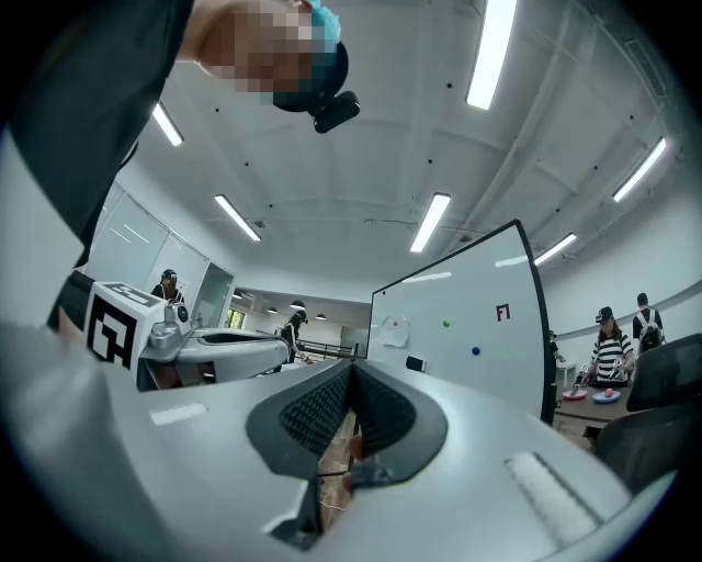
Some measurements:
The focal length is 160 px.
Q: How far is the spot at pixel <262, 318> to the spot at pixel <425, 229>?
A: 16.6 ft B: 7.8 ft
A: A
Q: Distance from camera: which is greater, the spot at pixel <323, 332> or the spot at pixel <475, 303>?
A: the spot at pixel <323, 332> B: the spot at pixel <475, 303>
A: A
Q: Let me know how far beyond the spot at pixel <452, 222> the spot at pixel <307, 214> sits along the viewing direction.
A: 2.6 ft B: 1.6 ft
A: B
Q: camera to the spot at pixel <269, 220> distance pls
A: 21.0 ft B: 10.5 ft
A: B
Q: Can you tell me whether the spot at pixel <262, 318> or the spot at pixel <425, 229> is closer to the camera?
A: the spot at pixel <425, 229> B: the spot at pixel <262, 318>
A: A
